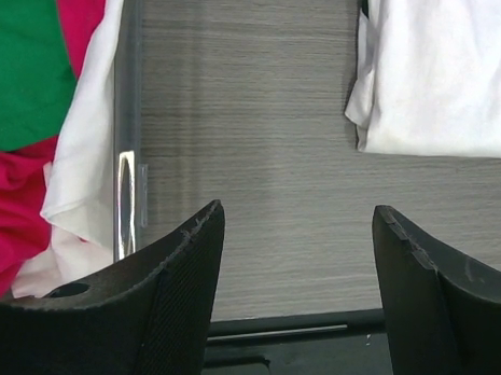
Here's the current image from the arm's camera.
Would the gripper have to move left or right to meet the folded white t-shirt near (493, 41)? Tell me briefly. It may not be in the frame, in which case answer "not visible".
Right, that's it.
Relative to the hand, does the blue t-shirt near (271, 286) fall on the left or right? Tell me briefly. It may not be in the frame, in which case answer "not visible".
not visible
